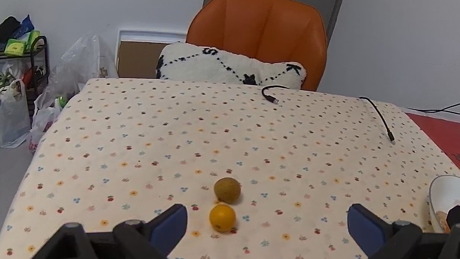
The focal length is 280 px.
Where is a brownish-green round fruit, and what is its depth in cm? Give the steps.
Position in the image: (228, 190)
Opposite edges: (214, 186), (240, 194)
Span in the image = √((240 − 214)² + (194 − 186)²) = 27 px
Real span ≈ 2.9 cm
Distance = focal length × real span ÷ span in the image = 280 × 2.9 ÷ 27 = 30.1 cm
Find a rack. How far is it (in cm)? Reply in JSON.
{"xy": [43, 54], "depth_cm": 125.2}
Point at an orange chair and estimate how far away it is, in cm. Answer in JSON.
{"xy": [261, 33], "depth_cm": 93.5}
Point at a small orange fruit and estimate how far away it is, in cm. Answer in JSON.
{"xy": [222, 217], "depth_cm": 24.7}
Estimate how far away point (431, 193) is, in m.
0.32
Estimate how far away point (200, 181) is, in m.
0.30
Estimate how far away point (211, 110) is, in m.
0.44
